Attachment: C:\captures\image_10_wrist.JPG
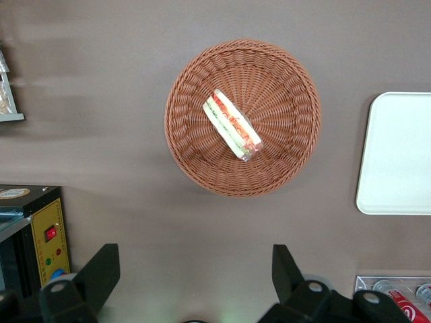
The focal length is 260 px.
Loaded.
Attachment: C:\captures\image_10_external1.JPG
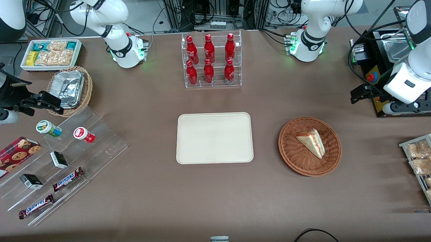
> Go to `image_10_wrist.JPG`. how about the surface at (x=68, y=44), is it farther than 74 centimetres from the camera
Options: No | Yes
No
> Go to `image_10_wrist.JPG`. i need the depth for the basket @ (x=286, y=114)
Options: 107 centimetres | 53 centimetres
53 centimetres
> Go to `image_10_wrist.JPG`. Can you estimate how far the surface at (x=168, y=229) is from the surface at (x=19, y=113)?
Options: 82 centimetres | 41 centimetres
41 centimetres
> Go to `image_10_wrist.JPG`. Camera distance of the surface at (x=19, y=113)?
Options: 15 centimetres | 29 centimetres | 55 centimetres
55 centimetres
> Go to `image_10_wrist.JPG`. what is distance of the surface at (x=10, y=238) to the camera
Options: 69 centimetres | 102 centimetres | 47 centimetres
47 centimetres
